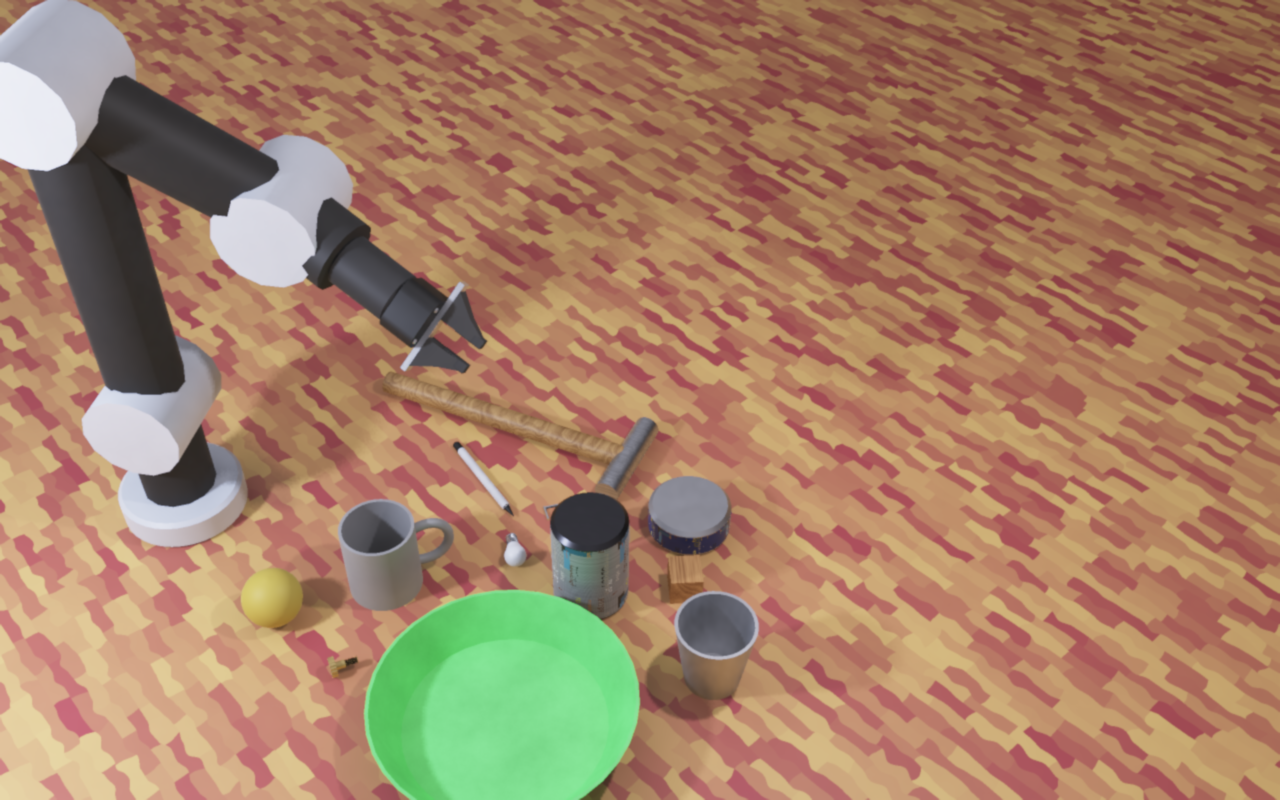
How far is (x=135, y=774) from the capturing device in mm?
1118

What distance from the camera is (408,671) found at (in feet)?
3.862

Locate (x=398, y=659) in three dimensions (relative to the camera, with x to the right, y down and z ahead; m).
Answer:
(-0.220, 0.236, 1.169)

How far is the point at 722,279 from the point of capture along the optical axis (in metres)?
1.643

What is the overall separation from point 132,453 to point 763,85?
3.822ft

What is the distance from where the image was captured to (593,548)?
1172 mm

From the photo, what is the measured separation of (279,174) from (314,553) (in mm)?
399

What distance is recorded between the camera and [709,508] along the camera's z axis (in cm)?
130.8

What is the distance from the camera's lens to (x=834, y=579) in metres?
1.288

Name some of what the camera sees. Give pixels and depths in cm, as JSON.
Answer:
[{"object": "bulb", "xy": [514, 551], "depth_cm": 128.1}, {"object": "cup", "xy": [715, 635], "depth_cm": 120.3}]

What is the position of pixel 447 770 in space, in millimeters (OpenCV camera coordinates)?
(-168, 323, 1121)

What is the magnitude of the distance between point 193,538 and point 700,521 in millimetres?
513

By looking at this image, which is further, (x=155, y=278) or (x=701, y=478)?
(x=701, y=478)

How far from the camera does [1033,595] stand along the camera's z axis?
1277 mm

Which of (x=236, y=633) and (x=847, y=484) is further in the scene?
(x=847, y=484)

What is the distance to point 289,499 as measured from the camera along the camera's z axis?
1.356 metres

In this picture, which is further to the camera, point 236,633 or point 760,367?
point 760,367

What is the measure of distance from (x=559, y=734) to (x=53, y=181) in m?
0.631
